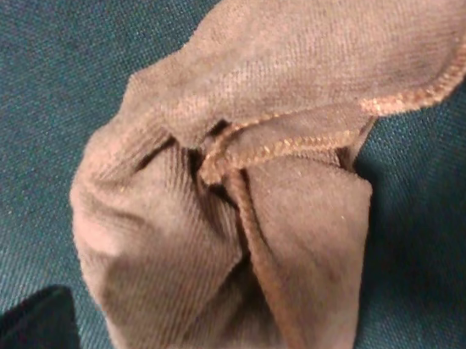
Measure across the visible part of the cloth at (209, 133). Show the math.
Physical size ≈ 9.3 cm
Edges: (123, 98), (369, 199)
Size in the image = √((369 - 123)² + (199 - 98)²) = 266 px
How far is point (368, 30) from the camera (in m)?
0.143
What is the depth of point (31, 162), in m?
0.215
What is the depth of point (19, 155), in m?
0.215
